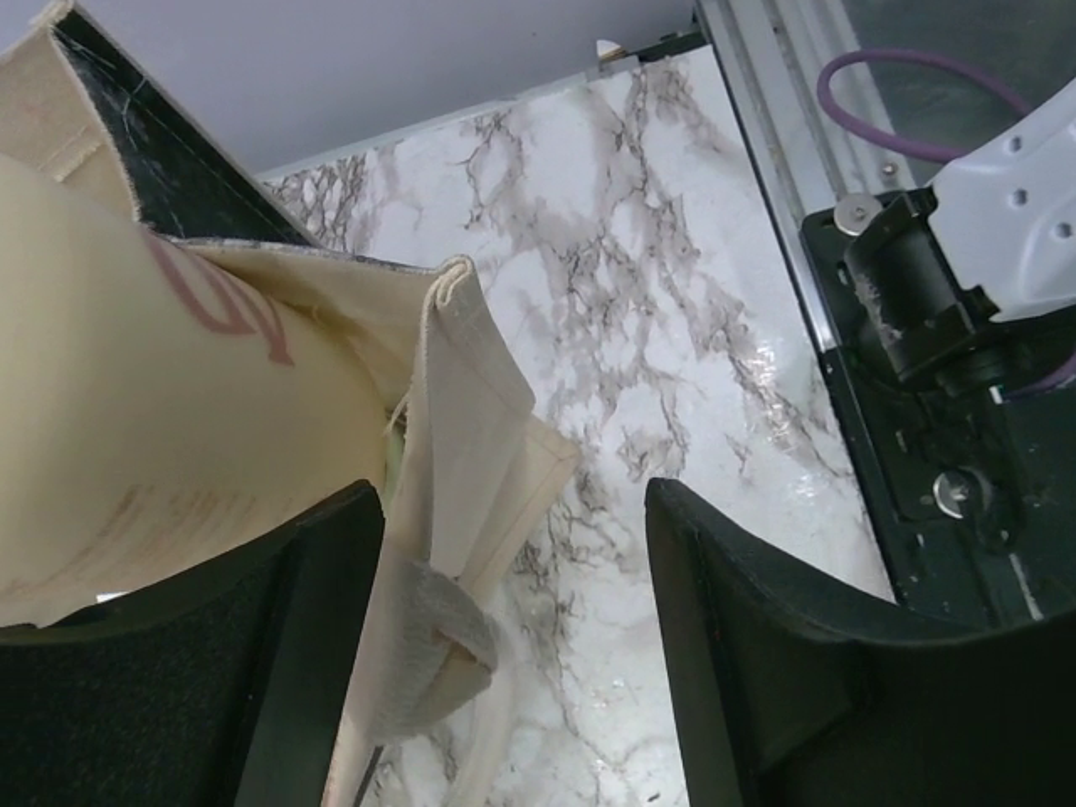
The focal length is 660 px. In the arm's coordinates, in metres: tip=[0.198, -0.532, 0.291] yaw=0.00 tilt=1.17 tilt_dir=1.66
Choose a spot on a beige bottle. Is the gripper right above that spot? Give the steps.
Beige bottle: at (180, 412)
Going straight down, the gripper lands at: (616, 564)
Error right in the picture ~ -0.050 m
Error up in the picture ~ 0.009 m
Picture right, in the arm's axes = (cos(yaw), sin(yaw)) = (cos(0.00), sin(0.00)) = (1.000, 0.000)
Picture up, in the arm's axes = (-sin(yaw), cos(yaw)) = (0.000, 1.000)
Move = error right * picture right + error up * picture up = -0.050 * (1.000, 0.000) + 0.009 * (0.000, 1.000) = (-0.050, 0.009) m
New position = tip + move = (0.198, -0.532) + (-0.050, 0.009) = (0.148, -0.523) m
Length of the move = sqrt((-0.050)**2 + 0.009**2) = 0.051 m
Lined up (within 0.02 m)? 0.051 >= 0.02, so no
